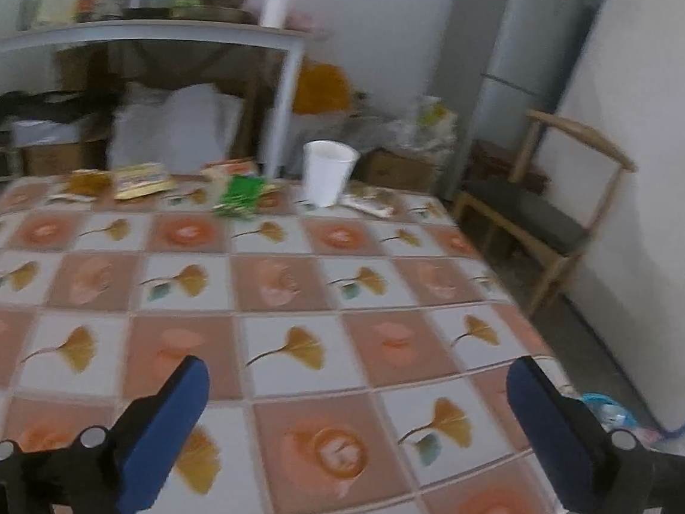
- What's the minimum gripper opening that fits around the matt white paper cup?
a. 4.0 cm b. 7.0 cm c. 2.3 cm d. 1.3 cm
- b. 7.0 cm
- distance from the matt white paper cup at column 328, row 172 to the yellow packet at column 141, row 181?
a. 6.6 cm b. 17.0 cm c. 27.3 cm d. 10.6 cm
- c. 27.3 cm
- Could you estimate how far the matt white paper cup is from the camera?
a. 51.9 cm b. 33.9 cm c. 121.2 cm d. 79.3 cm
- a. 51.9 cm
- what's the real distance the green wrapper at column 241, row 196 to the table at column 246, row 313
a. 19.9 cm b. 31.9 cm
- a. 19.9 cm
